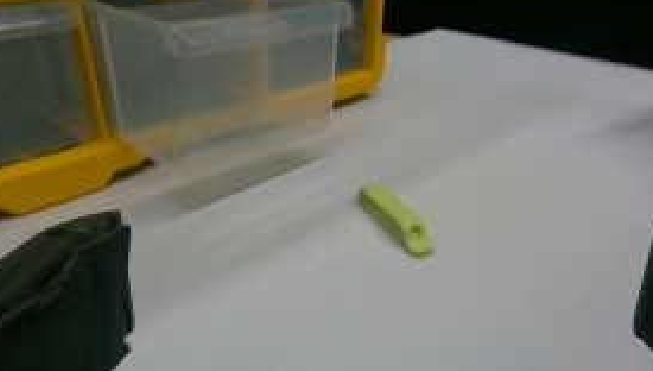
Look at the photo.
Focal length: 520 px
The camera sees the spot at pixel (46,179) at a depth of 28.7 cm.
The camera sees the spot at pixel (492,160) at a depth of 36.1 cm.
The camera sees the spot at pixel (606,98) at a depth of 49.1 cm.
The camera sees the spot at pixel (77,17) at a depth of 27.9 cm.
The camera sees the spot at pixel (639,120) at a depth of 44.0 cm.
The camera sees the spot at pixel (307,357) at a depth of 19.5 cm.
